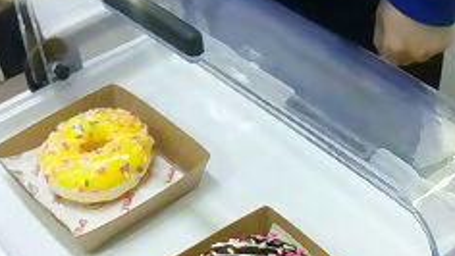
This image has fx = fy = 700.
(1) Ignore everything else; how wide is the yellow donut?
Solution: My estimate is 0.090 m.
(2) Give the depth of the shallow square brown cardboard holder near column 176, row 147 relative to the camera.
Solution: Maybe 0.563 m.
